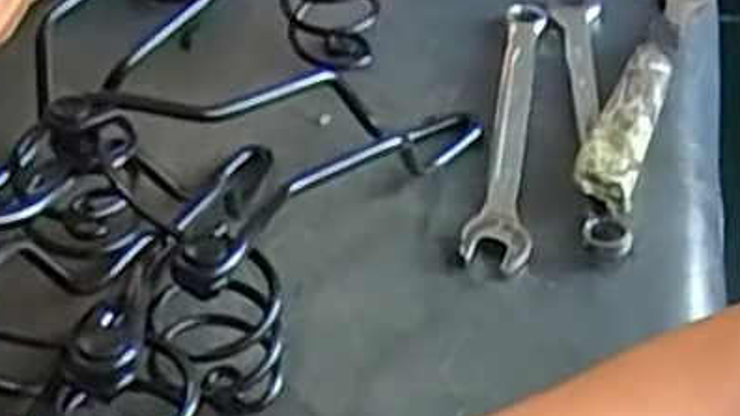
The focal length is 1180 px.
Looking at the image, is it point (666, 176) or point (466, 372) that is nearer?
point (466, 372)

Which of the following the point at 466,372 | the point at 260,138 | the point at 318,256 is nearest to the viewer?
the point at 466,372

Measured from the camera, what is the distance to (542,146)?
50.0cm

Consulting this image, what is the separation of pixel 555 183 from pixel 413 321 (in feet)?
0.297

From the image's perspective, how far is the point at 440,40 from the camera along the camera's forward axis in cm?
55.7

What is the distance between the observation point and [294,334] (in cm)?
44.1

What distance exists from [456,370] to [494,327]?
2.2cm

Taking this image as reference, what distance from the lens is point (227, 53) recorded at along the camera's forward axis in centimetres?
55.8

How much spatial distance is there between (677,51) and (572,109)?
0.209ft

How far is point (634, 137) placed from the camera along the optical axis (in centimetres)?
48.0

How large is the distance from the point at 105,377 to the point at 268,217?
133mm

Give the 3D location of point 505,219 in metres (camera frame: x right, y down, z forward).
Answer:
(0.054, 0.005, 0.465)

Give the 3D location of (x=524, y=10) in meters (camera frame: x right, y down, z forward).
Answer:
(0.073, -0.094, 0.551)

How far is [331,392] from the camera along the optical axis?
427 mm

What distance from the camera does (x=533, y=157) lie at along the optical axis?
0.497m

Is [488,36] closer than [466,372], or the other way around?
[466,372]

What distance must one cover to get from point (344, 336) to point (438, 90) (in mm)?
138

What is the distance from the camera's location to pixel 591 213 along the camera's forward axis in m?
0.462

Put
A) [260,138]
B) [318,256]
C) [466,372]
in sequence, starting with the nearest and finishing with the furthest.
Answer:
[466,372], [318,256], [260,138]

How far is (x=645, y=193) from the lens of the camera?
0.468m

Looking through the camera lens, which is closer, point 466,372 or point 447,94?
point 466,372

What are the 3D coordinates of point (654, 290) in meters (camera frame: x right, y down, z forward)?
(0.109, 0.032, 0.444)

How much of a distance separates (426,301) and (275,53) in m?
0.157
